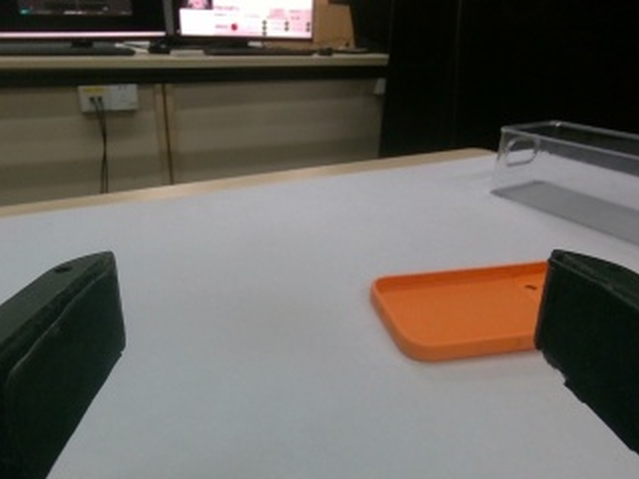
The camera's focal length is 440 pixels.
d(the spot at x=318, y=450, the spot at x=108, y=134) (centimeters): 140.6
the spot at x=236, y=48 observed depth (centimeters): 172.7
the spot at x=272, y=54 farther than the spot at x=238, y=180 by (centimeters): 100.9
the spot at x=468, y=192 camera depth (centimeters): 50.2
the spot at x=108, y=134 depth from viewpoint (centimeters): 134.3
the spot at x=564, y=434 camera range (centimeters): 20.6
